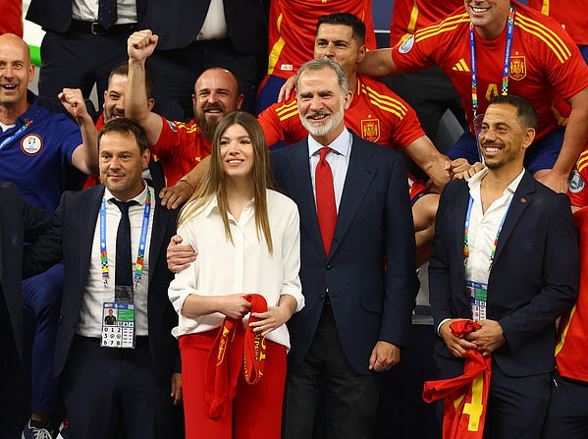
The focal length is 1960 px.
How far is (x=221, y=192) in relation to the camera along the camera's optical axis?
771 centimetres

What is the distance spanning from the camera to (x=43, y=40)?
1179 cm

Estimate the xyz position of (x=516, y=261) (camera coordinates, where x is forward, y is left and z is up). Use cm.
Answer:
(767, -87, -16)

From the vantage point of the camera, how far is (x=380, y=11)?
14.6 meters

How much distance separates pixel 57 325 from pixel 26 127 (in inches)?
58.6

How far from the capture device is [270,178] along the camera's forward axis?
791 centimetres

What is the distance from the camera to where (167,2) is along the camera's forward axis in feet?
37.0

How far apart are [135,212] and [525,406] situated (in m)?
2.05

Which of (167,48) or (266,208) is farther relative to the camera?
(167,48)

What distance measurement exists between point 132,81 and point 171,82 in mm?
2428

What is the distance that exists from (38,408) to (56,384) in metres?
0.13

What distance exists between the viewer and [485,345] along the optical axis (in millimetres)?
7564

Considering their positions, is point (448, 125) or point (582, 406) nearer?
point (582, 406)

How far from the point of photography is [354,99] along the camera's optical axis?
9846 millimetres

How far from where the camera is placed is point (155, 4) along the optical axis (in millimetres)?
11352

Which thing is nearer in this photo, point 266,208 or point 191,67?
point 266,208

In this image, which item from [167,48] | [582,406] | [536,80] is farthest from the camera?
[167,48]

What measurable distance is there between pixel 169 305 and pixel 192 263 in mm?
966

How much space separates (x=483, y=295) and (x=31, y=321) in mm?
2500

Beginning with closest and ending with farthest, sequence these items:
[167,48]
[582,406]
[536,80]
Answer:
1. [582,406]
2. [536,80]
3. [167,48]

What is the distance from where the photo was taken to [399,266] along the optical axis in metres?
7.99

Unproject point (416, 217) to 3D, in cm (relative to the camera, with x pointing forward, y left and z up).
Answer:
(998, -62, 1)

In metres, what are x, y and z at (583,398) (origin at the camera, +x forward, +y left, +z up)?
(7.60, -1.12, -0.69)
